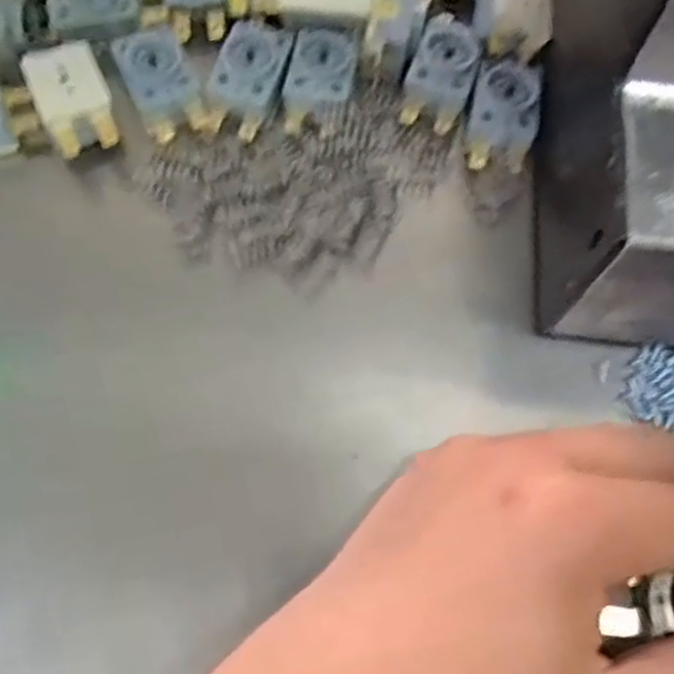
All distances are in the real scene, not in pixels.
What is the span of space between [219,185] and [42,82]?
78 millimetres

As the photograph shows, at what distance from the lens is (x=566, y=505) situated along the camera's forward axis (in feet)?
0.57

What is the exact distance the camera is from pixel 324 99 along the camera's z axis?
0.29 metres

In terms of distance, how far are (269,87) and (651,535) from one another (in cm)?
21.6

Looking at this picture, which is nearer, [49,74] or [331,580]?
[331,580]

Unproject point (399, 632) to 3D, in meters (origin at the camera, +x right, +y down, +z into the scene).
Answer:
(0.016, 0.077, 0.185)

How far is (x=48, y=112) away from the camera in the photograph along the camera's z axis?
0.27 meters

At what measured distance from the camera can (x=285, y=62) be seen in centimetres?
29.1

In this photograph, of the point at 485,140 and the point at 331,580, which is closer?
the point at 331,580

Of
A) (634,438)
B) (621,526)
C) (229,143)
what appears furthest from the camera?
(229,143)

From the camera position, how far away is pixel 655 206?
0.655ft

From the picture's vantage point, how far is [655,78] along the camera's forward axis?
8.42 inches

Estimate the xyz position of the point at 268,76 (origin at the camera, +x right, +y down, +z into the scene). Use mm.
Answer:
(-28, -106, 290)

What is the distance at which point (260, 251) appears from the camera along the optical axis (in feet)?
0.88

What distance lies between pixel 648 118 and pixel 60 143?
0.21 meters

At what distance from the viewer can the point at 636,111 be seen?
0.686ft

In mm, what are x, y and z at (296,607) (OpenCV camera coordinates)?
(-12, 79, 207)

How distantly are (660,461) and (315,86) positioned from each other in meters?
0.19

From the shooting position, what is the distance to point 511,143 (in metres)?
0.28

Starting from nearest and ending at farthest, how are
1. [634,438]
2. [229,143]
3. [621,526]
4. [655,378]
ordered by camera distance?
1. [621,526]
2. [634,438]
3. [655,378]
4. [229,143]

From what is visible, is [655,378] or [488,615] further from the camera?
[655,378]

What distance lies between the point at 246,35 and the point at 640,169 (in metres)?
0.17

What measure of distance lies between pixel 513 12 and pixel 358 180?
0.09 m
